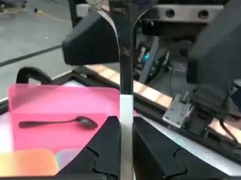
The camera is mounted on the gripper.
Say the depth of the pink tray at <64, 124>. Answer: 1.7 ft
Would the surface at <109, 74> be more than 5 ft from the camera in this shot? Answer: nope
Which one's nearer, the surface at <31, 25> or the surface at <129, 160>? Answer: the surface at <129, 160>
Can you measure the surface at <31, 25> to the pink tray at <64, 124>? Answer: 10.7 ft
